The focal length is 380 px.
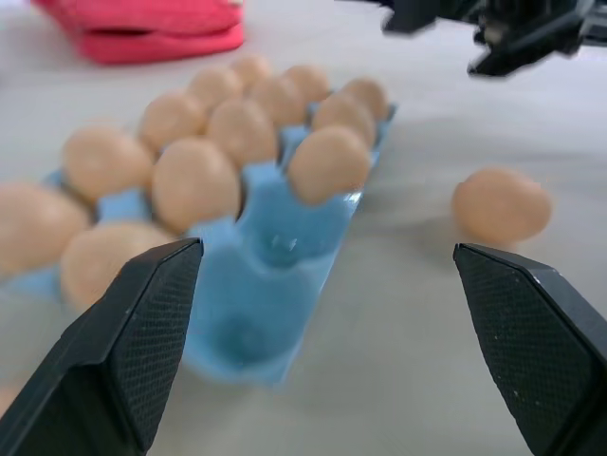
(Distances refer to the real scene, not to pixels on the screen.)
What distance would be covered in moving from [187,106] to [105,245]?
10.3cm

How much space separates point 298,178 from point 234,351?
8.7 centimetres

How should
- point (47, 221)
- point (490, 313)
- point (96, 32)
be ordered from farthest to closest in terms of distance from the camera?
point (96, 32) > point (47, 221) > point (490, 313)

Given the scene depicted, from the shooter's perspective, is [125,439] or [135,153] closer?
[125,439]

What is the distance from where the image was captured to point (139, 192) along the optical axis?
0.160 m

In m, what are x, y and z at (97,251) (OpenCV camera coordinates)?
(-0.066, 0.007, 0.119)

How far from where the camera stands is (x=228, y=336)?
0.452ft

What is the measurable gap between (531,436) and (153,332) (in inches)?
2.88

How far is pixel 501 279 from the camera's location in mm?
81

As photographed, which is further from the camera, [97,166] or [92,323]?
[97,166]

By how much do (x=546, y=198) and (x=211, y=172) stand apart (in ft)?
0.549

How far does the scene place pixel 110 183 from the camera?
16.3cm

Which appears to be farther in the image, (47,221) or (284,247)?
(284,247)

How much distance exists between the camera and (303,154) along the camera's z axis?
184mm

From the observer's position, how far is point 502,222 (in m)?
0.188

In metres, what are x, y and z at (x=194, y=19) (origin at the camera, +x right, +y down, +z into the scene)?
(-0.119, -0.233, 0.409)

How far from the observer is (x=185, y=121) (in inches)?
7.65

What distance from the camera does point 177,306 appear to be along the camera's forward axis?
0.272ft

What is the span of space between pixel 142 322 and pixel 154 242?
68mm

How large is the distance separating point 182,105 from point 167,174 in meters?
0.058

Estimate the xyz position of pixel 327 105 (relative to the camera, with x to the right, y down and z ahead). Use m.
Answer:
(0.015, -0.076, 0.230)

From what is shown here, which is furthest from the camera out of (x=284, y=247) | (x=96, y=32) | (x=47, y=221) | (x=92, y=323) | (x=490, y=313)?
(x=96, y=32)

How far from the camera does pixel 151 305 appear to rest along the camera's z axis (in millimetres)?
68
